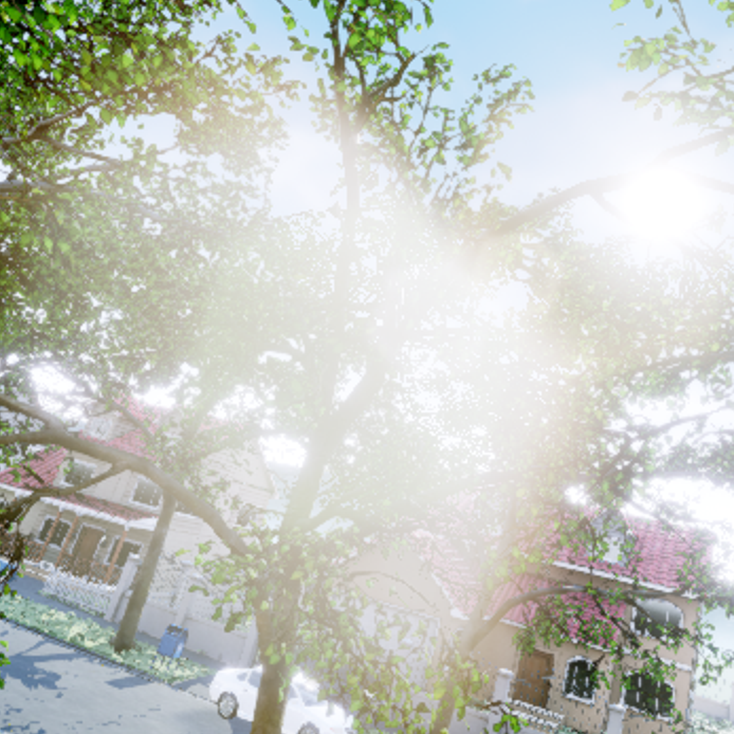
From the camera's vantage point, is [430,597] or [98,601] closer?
[430,597]

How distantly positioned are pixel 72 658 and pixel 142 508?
545 inches

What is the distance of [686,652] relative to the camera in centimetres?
2911

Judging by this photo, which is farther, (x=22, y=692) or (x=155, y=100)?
(x=22, y=692)

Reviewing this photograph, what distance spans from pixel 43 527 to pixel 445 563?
72.6 ft

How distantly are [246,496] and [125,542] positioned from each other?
6.92 meters

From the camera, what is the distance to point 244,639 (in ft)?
90.5

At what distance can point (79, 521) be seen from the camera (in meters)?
39.2

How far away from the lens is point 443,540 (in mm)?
34006

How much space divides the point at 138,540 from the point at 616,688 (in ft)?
78.2

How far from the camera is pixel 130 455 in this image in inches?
396

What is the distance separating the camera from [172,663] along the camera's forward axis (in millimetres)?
25875

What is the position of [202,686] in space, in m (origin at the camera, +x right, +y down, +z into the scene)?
(-4.90, 9.93, 23.94)

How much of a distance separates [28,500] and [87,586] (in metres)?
24.7

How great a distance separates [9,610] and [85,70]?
27.6m

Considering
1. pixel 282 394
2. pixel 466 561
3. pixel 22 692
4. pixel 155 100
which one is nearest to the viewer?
pixel 282 394

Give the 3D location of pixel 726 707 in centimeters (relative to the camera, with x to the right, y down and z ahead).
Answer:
(2237, 2084, 4098)

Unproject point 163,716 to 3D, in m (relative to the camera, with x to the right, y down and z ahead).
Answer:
(-5.08, 9.07, 20.26)

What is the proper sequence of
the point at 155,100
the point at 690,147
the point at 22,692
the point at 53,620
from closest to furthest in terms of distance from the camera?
the point at 690,147, the point at 155,100, the point at 22,692, the point at 53,620

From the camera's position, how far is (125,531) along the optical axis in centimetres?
3523

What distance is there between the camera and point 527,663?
30.3m

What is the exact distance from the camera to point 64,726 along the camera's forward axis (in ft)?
59.0

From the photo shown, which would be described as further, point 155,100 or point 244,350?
point 155,100
